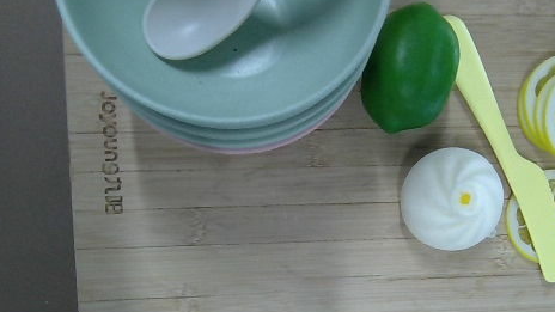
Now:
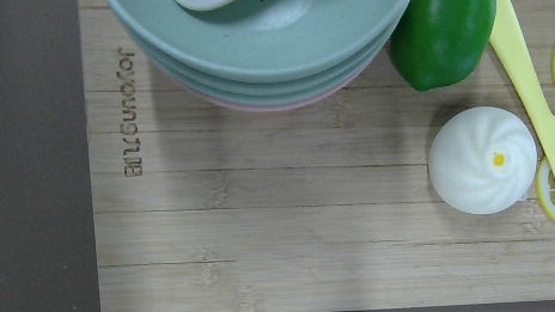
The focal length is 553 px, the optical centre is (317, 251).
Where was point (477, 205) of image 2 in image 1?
[447, 241]
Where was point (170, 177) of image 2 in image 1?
[150, 215]
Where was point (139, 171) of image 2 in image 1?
[119, 209]
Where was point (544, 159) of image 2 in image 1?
[512, 197]
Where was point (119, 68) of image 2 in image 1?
[101, 111]
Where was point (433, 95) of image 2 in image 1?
[403, 136]
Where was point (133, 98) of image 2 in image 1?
[115, 139]
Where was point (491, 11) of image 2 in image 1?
[454, 58]
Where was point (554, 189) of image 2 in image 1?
[522, 226]
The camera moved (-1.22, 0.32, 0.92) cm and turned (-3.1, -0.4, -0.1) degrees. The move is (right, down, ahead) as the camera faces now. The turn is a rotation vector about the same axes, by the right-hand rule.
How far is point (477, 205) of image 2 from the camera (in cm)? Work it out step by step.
Match in image 1: (447, 241)
Lens distortion: small
Corrected for the turn = (447, 241) rotated by (3.1, 0.4, 0.1) degrees = (451, 211)
Parallax in x = 451 - 477 = -26 px
Pixels from centre = 451 - 317 = 134 px
Depth = (focal length × move right - pixels from centre × move ahead) / parallax = (553 × (-1.22) - 134 × 0.92) / (-26) = (-674.66 - 123.28) / (-26) = -797.94 / (-26) = 30.7 cm
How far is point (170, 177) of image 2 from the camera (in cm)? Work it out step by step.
Match in image 1: (150, 215)
Lens distortion: small
Corrected for the turn = (150, 215) rotated by (3.1, 0.4, 0.1) degrees = (153, 185)
Parallax in x = 153 - 170 = -17 px
Pixels from centre = 153 - 317 = -164 px
Depth = (focal length × move right - pixels from centre × move ahead) / parallax = (553 × (-1.22) - (-164) × 0.92) / (-17) = (-674.66 - (-150.88)) / (-17) = -523.78 / (-17) = 30.8 cm
